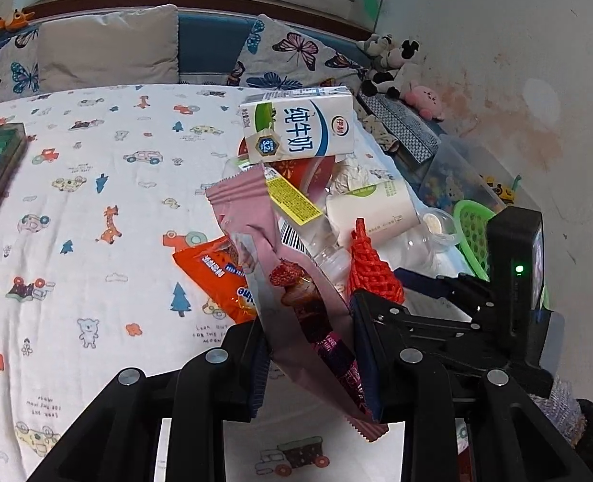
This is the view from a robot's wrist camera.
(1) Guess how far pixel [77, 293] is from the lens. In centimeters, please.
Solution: 20.6 cm
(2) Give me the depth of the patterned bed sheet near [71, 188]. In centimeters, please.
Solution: 27.1 cm
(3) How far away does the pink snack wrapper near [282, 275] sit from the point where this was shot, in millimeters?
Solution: 104 mm
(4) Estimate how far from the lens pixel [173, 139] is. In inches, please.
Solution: 14.8 in
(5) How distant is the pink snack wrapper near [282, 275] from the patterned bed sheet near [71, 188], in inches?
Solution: 12.6 in
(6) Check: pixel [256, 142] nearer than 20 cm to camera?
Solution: no
